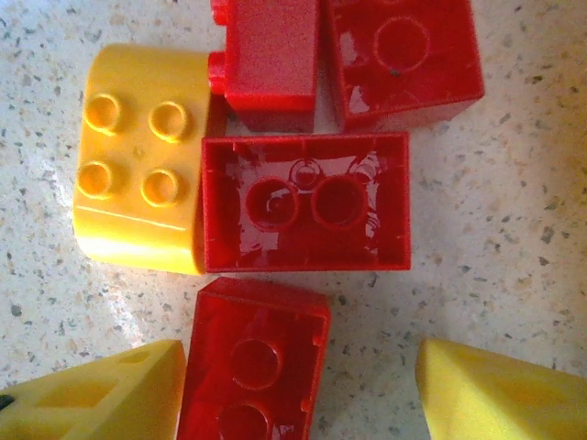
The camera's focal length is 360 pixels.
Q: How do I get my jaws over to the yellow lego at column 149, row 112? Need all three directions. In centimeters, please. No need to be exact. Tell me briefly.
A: Roughly 4 centimetres to the left, 6 centimetres up and 2 centimetres forward.
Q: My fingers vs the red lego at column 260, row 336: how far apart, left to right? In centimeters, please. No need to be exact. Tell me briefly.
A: Approximately 1 centimetre to the left.
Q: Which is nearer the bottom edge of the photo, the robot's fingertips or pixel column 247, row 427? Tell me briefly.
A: Pixel column 247, row 427 is closer to the bottom edge than the robot's fingertips.
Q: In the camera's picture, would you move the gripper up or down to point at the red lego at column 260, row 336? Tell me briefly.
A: Up, in the camera frame.
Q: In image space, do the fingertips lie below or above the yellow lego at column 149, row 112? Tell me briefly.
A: In the image, the fingertips are below the yellow lego at column 149, row 112.
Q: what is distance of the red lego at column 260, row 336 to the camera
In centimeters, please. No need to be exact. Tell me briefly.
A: 8 centimetres from the camera.
